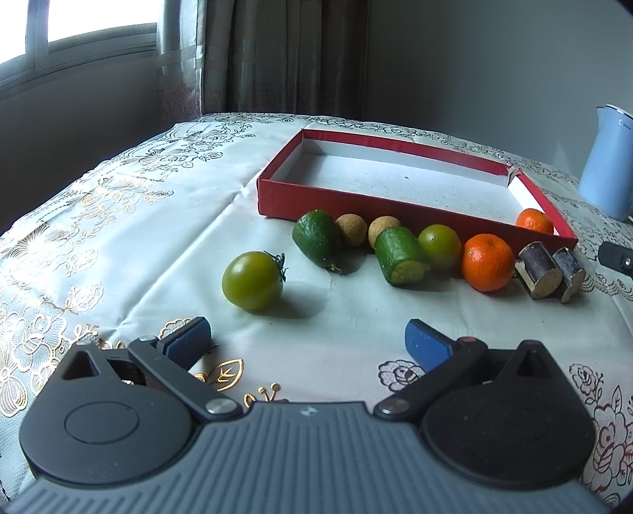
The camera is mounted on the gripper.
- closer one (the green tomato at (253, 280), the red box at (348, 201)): the green tomato
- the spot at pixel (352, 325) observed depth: 16.0 cm
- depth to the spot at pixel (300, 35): 75.6 cm
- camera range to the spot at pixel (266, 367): 13.5 cm
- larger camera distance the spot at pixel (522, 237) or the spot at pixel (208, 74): the spot at pixel (208, 74)
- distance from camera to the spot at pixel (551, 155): 81.4 cm
